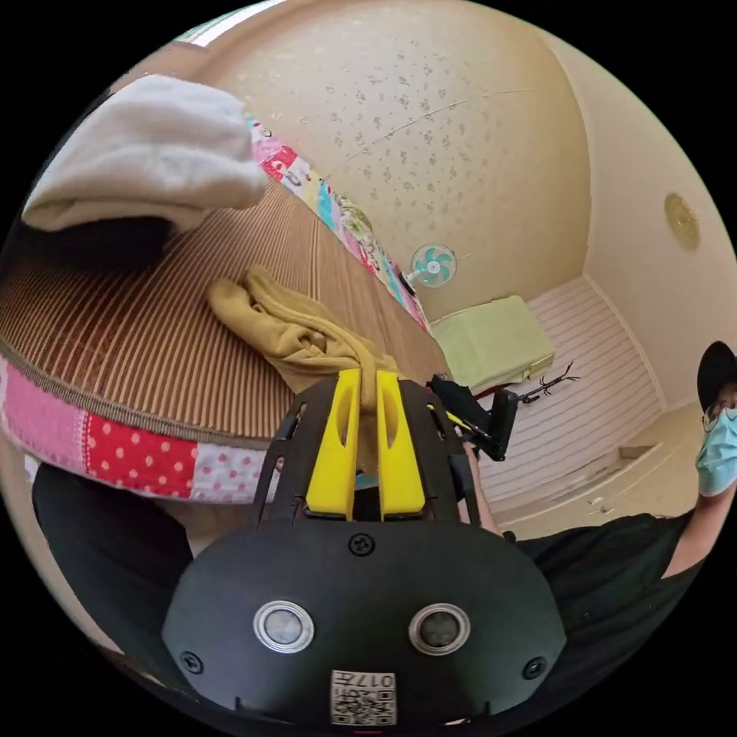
Q: quick check: the surface at (202, 241) or the surface at (494, 361) closer to cam?
A: the surface at (202, 241)
Q: What is the range offset of the surface at (323, 226) behind the surface at (217, 502)?
A: 0.58 m
Q: camera to the surface at (338, 303) distance pls
A: 0.60 m
